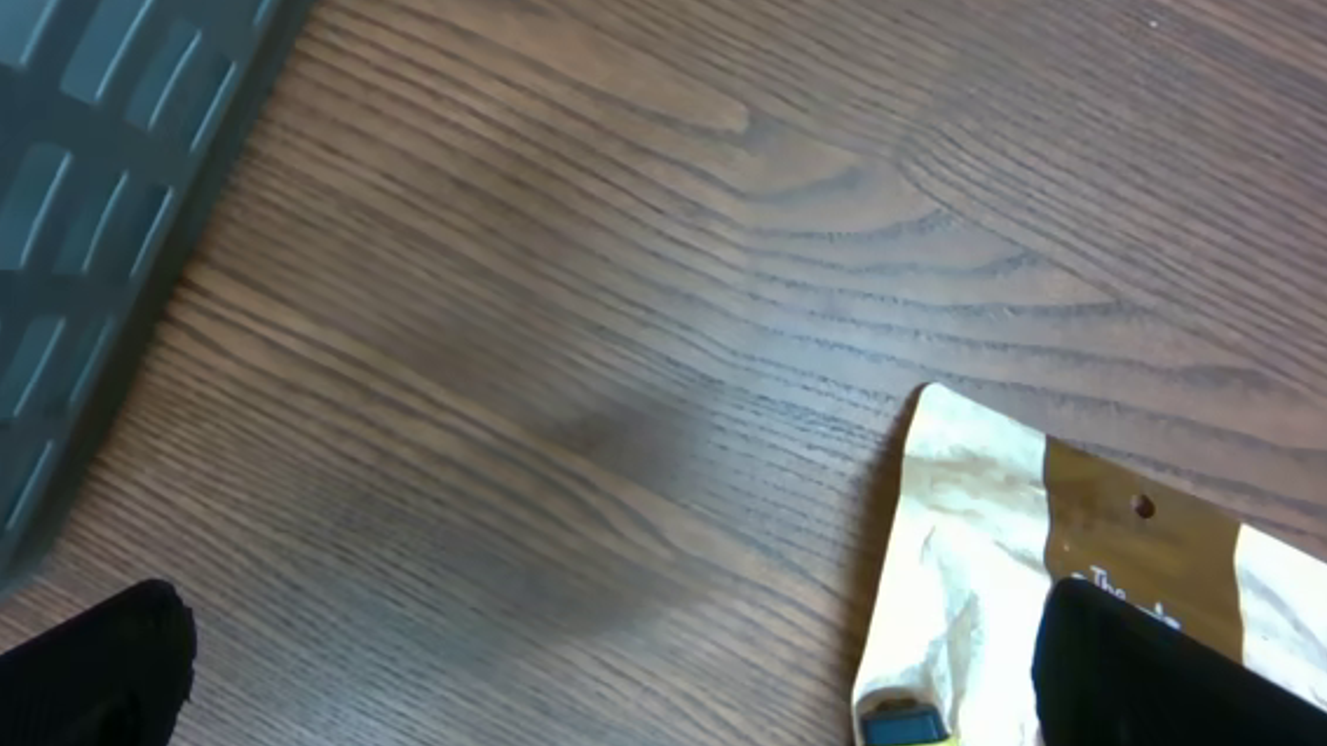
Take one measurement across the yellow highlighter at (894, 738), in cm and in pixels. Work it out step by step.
Real size: about 2.5 cm
Endpoints: (859, 738), (953, 738)
Size in the image = 953 - 859 = 94 px
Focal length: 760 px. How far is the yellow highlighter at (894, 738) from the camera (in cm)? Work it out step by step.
Depth = focal length * real size / size in the image = 760 * 2.5 / 94 = 20.2 cm
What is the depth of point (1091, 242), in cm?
24.1
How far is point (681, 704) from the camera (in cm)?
24.0
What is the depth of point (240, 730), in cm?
24.0
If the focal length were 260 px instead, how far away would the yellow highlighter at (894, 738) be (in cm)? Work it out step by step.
Depth = focal length * real size / size in the image = 260 * 2.5 / 94 = 6.9 cm
